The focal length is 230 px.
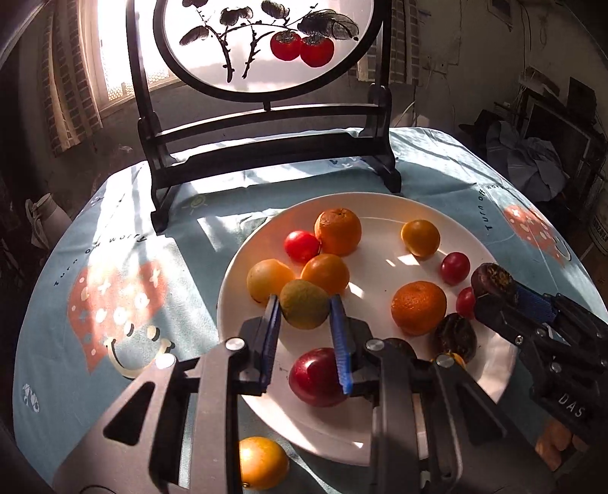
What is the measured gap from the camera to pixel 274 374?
0.470ft

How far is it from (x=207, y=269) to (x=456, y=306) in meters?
0.238

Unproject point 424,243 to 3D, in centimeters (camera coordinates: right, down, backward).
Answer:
(11.7, 0.2, -20.6)

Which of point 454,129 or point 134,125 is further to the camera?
point 454,129

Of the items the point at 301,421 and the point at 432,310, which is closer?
the point at 301,421

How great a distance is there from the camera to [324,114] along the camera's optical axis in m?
0.293

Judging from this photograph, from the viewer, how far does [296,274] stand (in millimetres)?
209

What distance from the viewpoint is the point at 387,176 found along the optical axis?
32.5 centimetres

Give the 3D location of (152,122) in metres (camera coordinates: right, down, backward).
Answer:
(-0.211, -0.164, -0.244)

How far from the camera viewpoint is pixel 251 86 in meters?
0.253

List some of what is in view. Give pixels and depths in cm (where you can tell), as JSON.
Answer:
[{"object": "small dull yellow-green fruit", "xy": [304, 304], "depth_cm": 11.0}, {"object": "larger red fruit", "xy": [313, 376], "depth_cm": 11.6}, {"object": "dark wooden screen", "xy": [266, 152], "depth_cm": 31.9}, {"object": "wide white plate", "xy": [345, 428], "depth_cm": 11.4}, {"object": "yellow-orange fruit", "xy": [262, 464]}]

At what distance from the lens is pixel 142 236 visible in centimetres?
26.0

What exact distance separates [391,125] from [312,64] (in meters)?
0.813

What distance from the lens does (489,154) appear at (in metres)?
0.712

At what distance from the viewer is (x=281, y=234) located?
0.739ft

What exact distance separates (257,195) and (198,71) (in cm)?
20.2

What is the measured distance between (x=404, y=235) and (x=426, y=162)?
0.246 meters

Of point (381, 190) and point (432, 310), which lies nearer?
point (432, 310)
